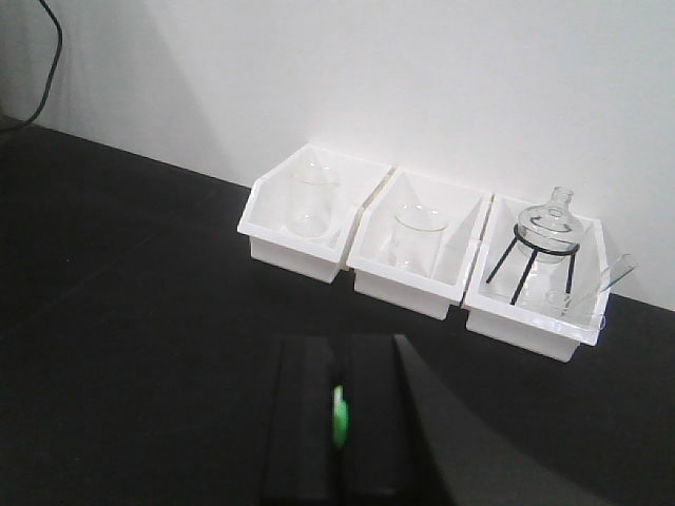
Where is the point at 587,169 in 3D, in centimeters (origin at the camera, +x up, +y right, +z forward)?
(9.6, 35.7, 74.5)

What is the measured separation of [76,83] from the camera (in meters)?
0.99

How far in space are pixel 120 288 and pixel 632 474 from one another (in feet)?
1.99

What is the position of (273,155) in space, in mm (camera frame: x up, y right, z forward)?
(142, -110, 912)

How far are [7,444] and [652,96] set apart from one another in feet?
2.67

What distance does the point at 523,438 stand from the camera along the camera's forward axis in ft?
1.78

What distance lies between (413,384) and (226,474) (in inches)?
1.44

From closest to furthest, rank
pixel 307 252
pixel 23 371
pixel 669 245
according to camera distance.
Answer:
pixel 23 371 → pixel 307 252 → pixel 669 245

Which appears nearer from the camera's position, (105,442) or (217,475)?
(217,475)

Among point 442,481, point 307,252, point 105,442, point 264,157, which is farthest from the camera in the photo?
point 264,157

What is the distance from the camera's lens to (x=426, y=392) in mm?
93

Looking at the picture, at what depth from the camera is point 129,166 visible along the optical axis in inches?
37.93

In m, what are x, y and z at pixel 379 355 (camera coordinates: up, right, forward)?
(-0.024, 0.009, 0.106)

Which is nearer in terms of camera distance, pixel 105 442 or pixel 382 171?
pixel 105 442

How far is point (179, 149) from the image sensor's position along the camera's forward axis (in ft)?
3.20

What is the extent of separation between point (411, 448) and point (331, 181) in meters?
0.79

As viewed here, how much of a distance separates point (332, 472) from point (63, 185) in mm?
923

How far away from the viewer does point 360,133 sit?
83.9cm

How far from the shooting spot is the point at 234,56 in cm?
85.7

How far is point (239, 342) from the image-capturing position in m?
0.61

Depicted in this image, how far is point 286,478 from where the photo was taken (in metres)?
0.07

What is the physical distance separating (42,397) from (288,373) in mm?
506
